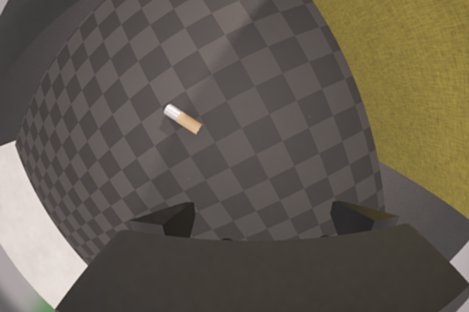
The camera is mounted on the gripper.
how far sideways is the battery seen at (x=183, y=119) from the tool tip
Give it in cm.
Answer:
left 8.8cm
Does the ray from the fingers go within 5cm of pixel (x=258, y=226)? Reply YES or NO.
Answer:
NO
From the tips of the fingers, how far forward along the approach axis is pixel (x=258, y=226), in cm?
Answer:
~14.0cm
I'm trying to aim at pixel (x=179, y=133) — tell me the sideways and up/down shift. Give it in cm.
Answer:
left 10.0cm / up 2.9cm
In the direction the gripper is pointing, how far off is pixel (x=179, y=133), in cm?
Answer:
~13.4cm
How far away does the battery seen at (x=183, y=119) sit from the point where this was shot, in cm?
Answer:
~21.0cm
